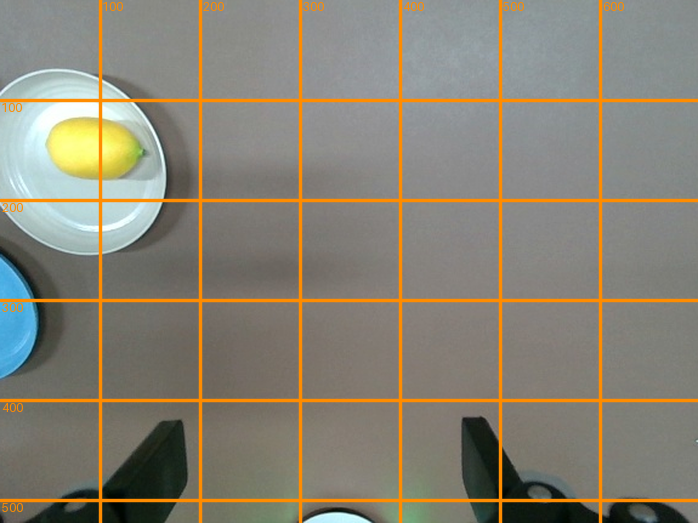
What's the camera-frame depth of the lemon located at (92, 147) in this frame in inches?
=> ~18.1 inches.
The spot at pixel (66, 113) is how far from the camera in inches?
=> ~19.9 inches.
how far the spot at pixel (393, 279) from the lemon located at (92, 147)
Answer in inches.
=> ~13.7 inches.
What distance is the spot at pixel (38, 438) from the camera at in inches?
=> ~25.4 inches.
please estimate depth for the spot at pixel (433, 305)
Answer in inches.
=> ~22.3 inches.
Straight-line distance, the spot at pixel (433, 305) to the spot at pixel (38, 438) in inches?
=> ~22.3 inches.
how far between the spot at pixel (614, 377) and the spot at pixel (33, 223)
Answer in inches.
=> ~28.5 inches.
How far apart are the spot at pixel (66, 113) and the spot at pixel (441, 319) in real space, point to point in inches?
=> ~19.0 inches.
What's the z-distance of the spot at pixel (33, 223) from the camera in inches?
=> ~21.0 inches.
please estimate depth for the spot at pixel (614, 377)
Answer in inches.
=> ~23.2 inches.
